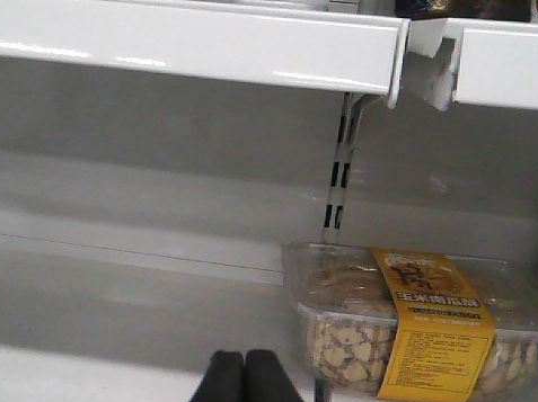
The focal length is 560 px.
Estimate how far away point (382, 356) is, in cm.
44.6
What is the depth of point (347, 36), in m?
0.236
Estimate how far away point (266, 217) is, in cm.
64.3
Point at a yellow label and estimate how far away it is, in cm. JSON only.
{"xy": [424, 327], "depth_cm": 42.5}
